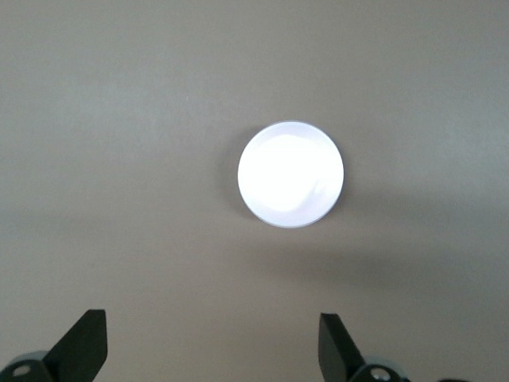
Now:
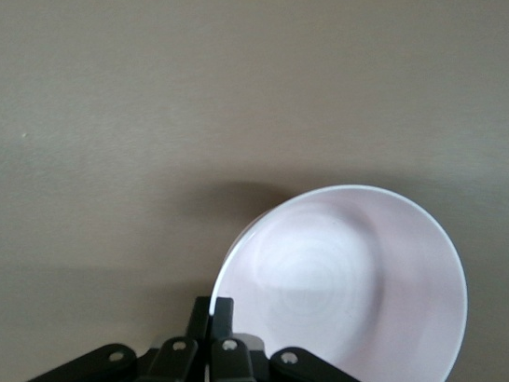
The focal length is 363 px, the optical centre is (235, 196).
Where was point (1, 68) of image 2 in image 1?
[178, 70]
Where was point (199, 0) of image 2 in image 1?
[267, 39]
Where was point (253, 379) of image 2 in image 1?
on the gripper
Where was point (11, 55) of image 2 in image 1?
[183, 64]
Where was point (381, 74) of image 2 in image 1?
[351, 73]
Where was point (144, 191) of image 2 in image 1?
[239, 126]
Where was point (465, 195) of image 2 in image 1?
[391, 131]
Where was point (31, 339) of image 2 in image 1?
[185, 193]
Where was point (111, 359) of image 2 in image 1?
on the gripper
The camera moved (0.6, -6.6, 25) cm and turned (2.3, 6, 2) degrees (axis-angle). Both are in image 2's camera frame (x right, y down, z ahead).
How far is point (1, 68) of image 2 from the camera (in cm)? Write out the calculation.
Same point in image 1: (178, 70)
Lens distortion: small
Without the rotation = (178, 70) rotated by (-2.3, -6, -2) degrees = (135, 86)
Parallax in x = 135 - 1 = 134 px
Pixels from centre = 135 - 235 = -100 px
Depth = (focal length * move right - pixels from centre * move ahead) / parallax = (363 * 0.6 - (-100) * 25) / 134 = (217.8 - (-2500)) / 134 = 2717.8 / 134 = 20.3 cm
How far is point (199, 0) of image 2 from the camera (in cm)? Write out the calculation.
Same point in image 1: (267, 39)
Lens distortion: small
Without the rotation = (267, 39) rotated by (-2.3, -6, -2) degrees = (224, 56)
Parallax in y = 56 - 0 = 56 px
Pixels from centre = 56 - 196 = -140 px
Depth = (focal length * move down - pixels from centre * move ahead) / parallax = (363 * (-6.6) - (-140) * 25) / 56 = (-2395.8 - (-3500)) / 56 = 1104.2 / 56 = 19.7 cm
